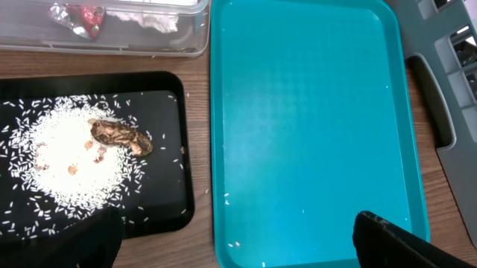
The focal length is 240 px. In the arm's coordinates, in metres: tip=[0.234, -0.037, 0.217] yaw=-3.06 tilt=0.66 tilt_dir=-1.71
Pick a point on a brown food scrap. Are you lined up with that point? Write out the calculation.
Brown food scrap: pixel (112, 133)
Going straight down, the gripper lands at: (209, 192)
Gap right in the image ≈ -0.115 m
Gap up in the image ≈ 0.069 m
Image right, in the arm's axes = (cos(yaw), sin(yaw)) = (cos(-3.06), sin(-3.06)) = (-0.997, -0.082)
Image up, in the arm's axes = (-sin(yaw), cos(yaw)) = (0.082, -0.997)
Move = gap right · image right + gap up · image up = -0.115 · (-0.997, -0.082) + 0.069 · (0.082, -0.997) = (0.120, -0.059) m
Goal = tip + move = (0.234, -0.037) + (0.120, -0.059) = (0.354, -0.096) m
Length of the move = √(0.120² + (-0.059)²) = 0.134 m
Lined up (within 0.02 m)? 0.134 ≥ 0.02, so no
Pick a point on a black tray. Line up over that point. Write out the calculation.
Black tray: pixel (153, 89)
Going straight down, the gripper lands at: (209, 192)
Gap right in the image ≈ -0.077 m
Gap up in the image ≈ 0.133 m
Image right, in the arm's axes = (cos(yaw), sin(yaw)) = (cos(-3.06), sin(-3.06)) = (-0.997, -0.082)
Image up, in the arm's axes = (-sin(yaw), cos(yaw)) = (0.082, -0.997)
Move = gap right · image right + gap up · image up = -0.077 · (-0.997, -0.082) + 0.133 · (0.082, -0.997) = (0.088, -0.126) m
Goal = tip + move = (0.234, -0.037) + (0.088, -0.126) = (0.322, -0.163) m
Length of the move = √(0.088² + (-0.126)²) = 0.154 m
Lined up to begin with (within 0.02 m)? 0.154 ≥ 0.02, so no
